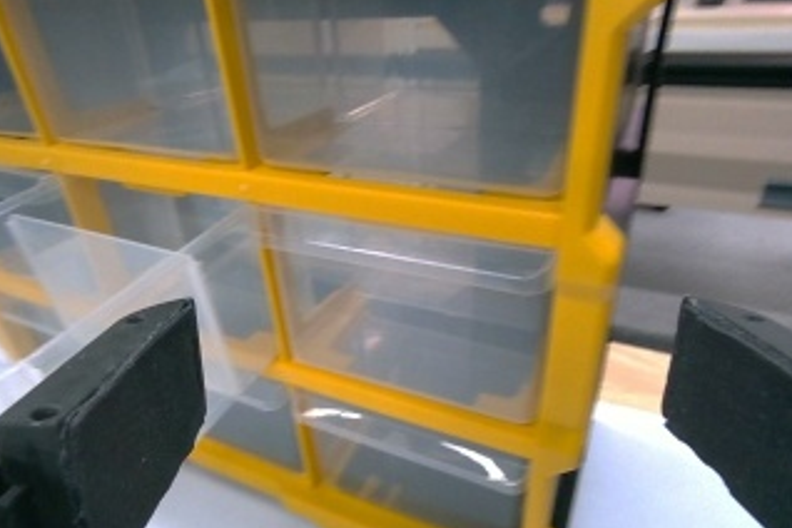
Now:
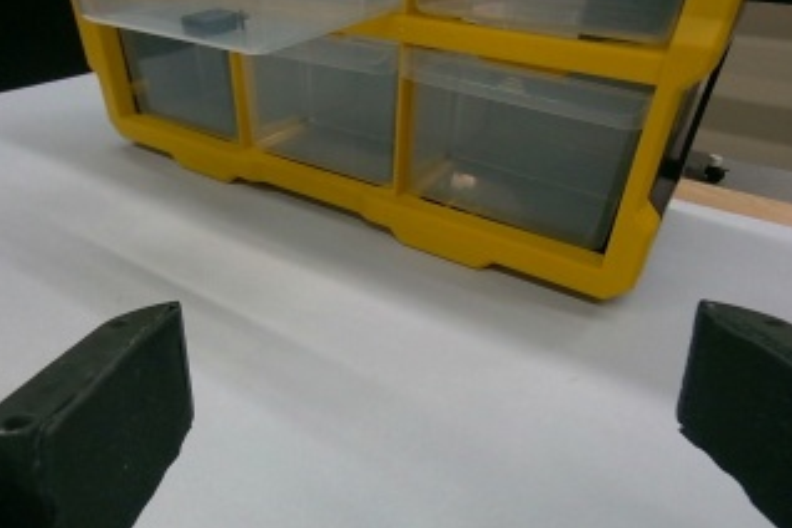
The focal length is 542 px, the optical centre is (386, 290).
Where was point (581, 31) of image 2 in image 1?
[454, 401]
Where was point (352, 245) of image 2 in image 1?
out of view
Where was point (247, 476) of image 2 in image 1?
out of view
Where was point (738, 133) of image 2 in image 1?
[673, 182]
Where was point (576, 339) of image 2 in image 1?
out of view
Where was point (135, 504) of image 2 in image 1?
on the gripper
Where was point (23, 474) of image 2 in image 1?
on the gripper
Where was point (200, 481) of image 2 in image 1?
out of view
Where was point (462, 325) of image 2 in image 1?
out of view
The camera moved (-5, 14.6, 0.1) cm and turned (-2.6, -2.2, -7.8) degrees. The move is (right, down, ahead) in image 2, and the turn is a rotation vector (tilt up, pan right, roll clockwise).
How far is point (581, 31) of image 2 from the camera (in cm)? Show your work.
Same point in image 1: (454, 401)
Lens distortion: small
With the camera's turn undone = (454, 401) rotated by (2.6, 2.2, 7.8) degrees = (460, 386)
Parallax in y = 386 − 31 = 355 px
Pixels from centre = 386 − 290 = 96 px
Depth = (focal length × move down − pixels from centre × move ahead) ÷ parallax = (542 × 14.6 − 96 × 0.1) ÷ 355 = (7913.2 − 9.6) ÷ 355 = 7903.6 ÷ 355 = 22.3 cm
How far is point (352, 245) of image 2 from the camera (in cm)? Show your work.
Same point in image 1: out of view, so can't triangulate
Depth by eye ≈ 31.2 cm
